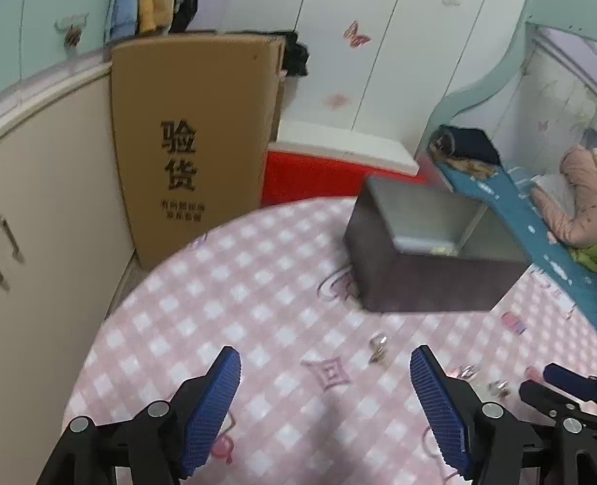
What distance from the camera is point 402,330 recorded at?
8.37 inches

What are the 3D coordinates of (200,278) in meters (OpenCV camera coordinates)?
(-0.076, 0.027, 0.222)

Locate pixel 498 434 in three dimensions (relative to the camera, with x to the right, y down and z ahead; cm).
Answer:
(5.0, 4.8, 5.1)

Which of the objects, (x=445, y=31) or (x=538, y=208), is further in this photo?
(x=538, y=208)

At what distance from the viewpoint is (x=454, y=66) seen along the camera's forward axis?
116.7 centimetres

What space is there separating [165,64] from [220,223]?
521 mm

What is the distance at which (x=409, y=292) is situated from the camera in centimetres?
20.7

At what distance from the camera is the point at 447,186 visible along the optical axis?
1190 mm

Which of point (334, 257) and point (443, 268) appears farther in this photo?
point (334, 257)

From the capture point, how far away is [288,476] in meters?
0.13

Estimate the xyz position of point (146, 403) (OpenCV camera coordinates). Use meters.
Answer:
(-0.094, 0.092, 0.144)

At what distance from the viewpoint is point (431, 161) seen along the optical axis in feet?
4.42

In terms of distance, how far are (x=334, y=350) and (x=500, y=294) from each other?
0.17 meters

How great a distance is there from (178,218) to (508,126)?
174.1 centimetres

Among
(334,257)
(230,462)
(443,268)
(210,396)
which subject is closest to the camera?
(210,396)

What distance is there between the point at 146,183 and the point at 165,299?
0.77 m

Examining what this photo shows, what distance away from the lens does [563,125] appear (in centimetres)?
122.0

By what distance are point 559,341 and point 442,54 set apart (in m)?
1.45

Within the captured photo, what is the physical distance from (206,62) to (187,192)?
0.39 meters

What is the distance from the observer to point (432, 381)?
84mm

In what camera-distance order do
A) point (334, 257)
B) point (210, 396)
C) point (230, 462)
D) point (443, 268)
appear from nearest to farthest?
point (210, 396) < point (230, 462) < point (443, 268) < point (334, 257)

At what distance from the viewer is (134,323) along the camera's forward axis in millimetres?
182

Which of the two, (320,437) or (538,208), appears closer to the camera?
(320,437)
